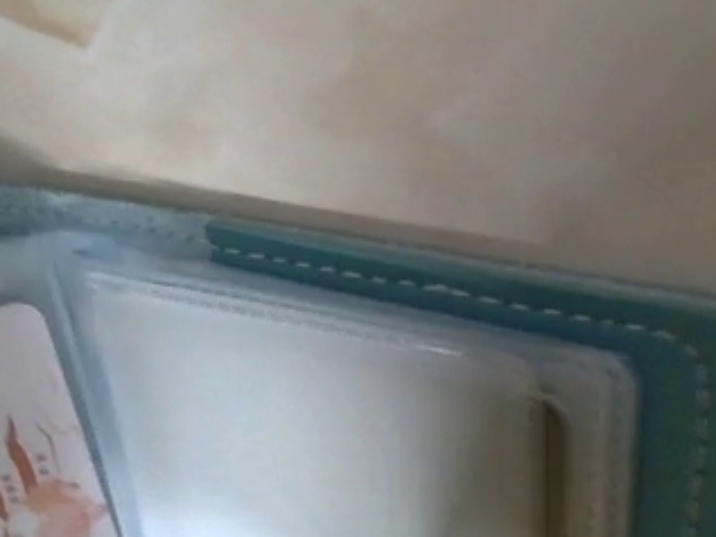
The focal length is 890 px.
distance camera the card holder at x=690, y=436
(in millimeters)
Looks like 76 mm.
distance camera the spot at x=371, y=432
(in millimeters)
92 mm from the camera.
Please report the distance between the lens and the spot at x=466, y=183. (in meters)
Looks like 0.082 m.
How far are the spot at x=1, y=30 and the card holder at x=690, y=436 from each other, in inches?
Approximately 3.5 in.
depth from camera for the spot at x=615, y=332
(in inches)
About 3.0 in from the camera.
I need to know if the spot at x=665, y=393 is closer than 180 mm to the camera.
Yes
